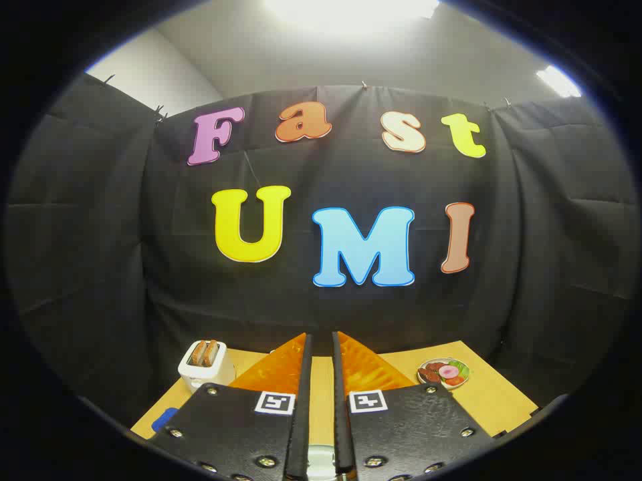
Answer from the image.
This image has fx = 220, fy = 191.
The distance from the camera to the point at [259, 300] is 70.6 centimeters.
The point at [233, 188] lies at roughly 65.0 centimeters from the camera.
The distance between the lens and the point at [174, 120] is 60.2 centimeters.
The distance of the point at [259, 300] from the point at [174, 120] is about 93.4 centimeters.
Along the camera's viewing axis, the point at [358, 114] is 60.8 centimeters out.
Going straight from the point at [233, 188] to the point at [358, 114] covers 51.4 centimeters.
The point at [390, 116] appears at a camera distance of 60.4 centimeters.
